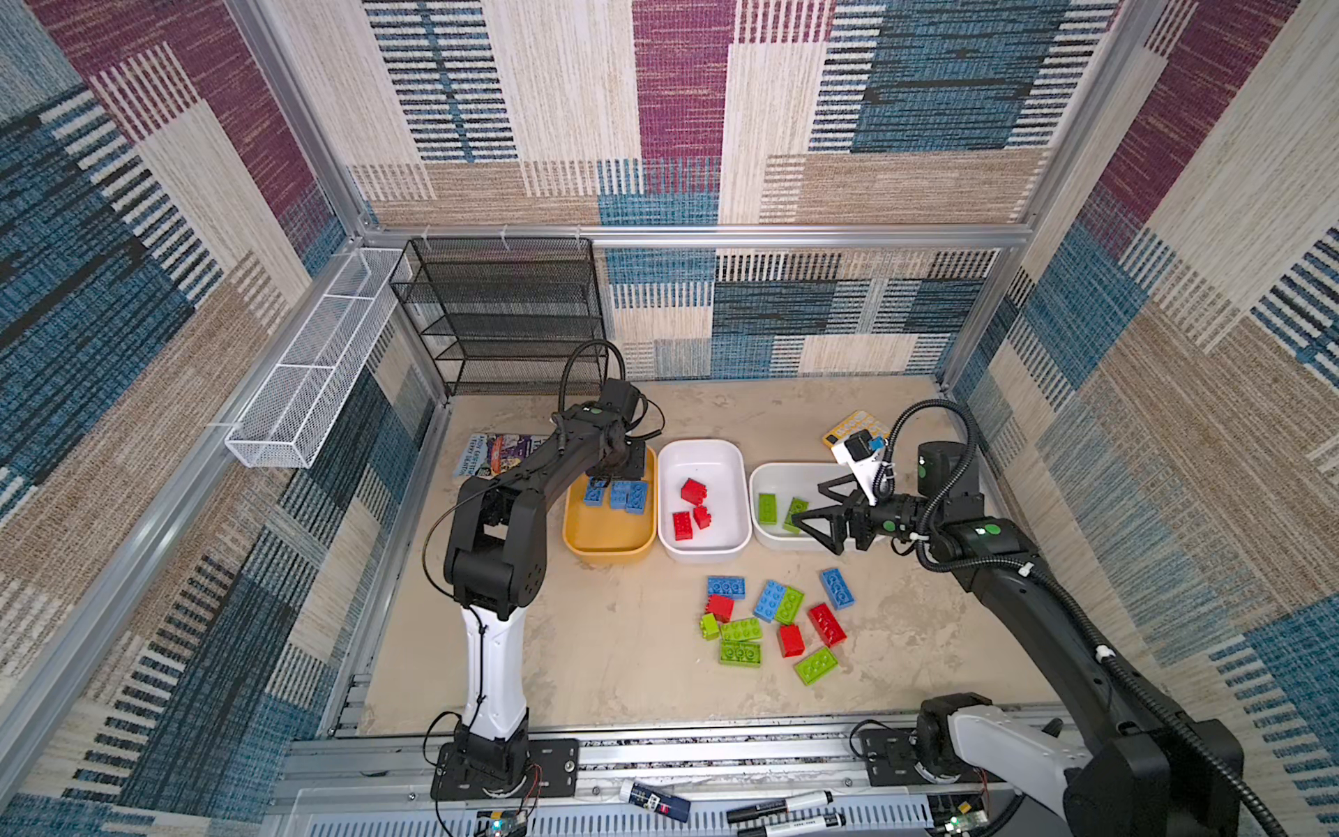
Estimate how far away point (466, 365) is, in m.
1.157
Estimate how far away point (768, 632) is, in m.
0.865
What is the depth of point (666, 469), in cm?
106.7
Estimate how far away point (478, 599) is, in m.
0.579
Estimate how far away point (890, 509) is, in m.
0.682
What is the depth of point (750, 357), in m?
1.241
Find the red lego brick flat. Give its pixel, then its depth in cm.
(683, 522), 97.9 cm
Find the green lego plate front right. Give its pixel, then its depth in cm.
(818, 665), 83.0 cm
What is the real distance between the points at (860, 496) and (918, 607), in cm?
33.9
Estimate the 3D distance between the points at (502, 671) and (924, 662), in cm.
64.2
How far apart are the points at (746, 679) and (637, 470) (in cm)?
37.3
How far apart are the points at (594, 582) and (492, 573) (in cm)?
40.6
